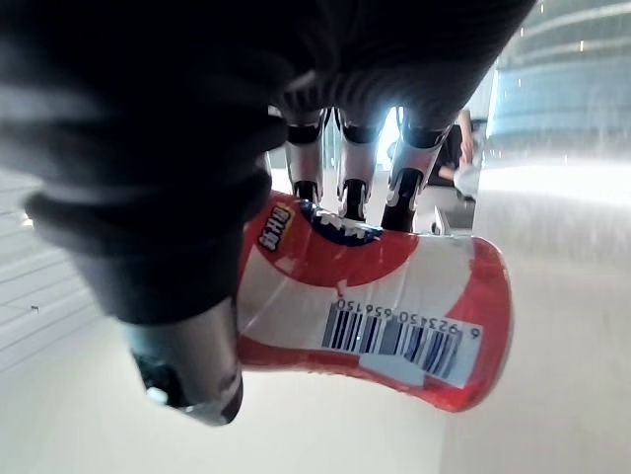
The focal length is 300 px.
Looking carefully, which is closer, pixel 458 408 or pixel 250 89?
pixel 250 89

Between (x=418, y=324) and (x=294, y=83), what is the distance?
79 mm

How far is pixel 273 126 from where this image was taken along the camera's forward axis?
0.060 metres

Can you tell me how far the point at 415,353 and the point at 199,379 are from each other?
2.60 inches

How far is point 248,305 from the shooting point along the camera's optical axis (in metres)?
0.097

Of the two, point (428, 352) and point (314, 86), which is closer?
point (314, 86)

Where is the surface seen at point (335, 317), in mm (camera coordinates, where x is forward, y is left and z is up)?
(99, -9, -23)

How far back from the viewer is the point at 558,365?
11.65 inches

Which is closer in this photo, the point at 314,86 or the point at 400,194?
the point at 314,86

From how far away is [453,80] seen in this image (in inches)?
2.93

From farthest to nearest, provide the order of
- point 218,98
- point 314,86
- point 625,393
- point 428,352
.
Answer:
point 625,393 → point 428,352 → point 314,86 → point 218,98

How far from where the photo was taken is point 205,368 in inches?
3.03

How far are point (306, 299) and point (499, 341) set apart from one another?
6.3 cm

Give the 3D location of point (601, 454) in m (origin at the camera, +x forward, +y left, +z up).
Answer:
(0.224, -0.229, -0.160)

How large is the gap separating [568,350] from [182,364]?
37.1 cm

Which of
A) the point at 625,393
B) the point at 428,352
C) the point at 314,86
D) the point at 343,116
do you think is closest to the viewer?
the point at 314,86

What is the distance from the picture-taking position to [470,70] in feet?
0.235

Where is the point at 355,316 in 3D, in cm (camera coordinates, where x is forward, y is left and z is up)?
(9.8, -1.6, -2.2)

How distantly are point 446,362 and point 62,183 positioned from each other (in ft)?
0.356

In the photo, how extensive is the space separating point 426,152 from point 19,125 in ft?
0.409

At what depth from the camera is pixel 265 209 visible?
0.332 ft

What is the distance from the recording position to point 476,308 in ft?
0.324

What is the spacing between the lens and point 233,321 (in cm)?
8.0
